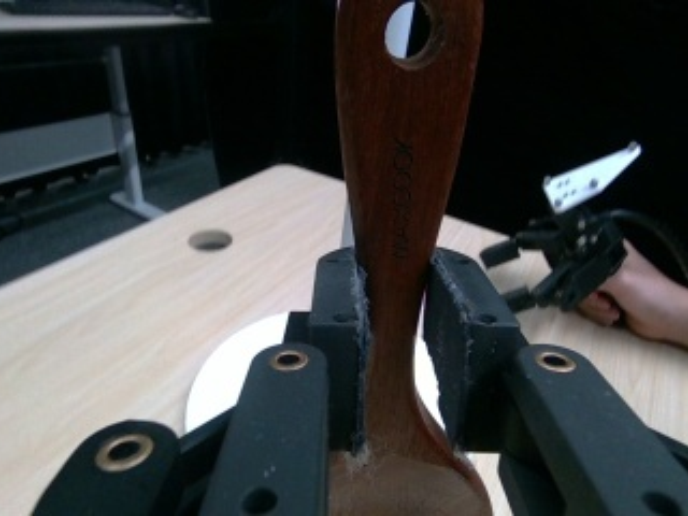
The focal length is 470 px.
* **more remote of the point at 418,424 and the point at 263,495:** the point at 418,424
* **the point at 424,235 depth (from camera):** 9.2 centimetres
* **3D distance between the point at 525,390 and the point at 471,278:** 2.6 centimetres
